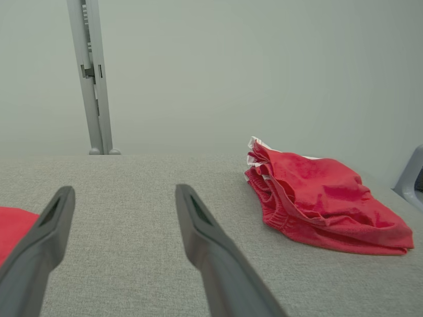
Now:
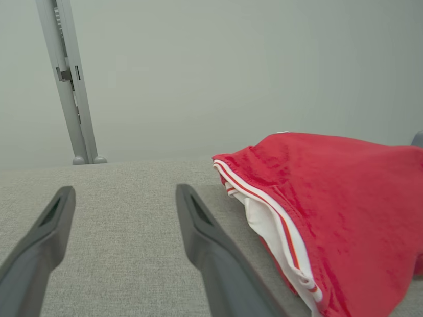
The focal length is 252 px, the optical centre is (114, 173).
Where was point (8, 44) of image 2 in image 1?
[39, 40]
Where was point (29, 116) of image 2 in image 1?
[52, 107]
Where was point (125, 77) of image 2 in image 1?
[143, 77]
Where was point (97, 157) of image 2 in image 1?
[112, 149]
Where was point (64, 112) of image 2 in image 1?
[85, 105]
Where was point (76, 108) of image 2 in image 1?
[96, 101]
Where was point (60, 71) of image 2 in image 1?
[84, 69]
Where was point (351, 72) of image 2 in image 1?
[356, 84]
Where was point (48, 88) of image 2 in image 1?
[71, 82]
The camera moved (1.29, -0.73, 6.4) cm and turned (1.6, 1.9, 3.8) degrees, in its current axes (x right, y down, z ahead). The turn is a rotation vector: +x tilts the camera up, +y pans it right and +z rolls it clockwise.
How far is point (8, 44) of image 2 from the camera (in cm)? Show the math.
Match in image 1: (39, 40)
Lens distortion: small
Corrected for the turn = (39, 40) rotated by (-1.6, -1.9, -3.8) degrees = (22, 53)
Shift in x = 22 - 8 = 14 px
Pixels from centre = 22 - 114 = -92 px
Depth = (focal length * move right - pixels from centre * move ahead) / shift = (252 * 1.29 - (-92) * 6.4) / 14 = (325.08 - (-588.8)) / 14 = 913.88 / 14 = 65.3 cm
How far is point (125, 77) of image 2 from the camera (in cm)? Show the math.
Match in image 1: (143, 77)
Lens distortion: small
Corrected for the turn = (143, 77) rotated by (-1.6, -1.9, -3.8) degrees = (128, 84)
Shift in y = 84 - 77 = 7 px, too small to triangulate
Depth ~ 64.8 cm
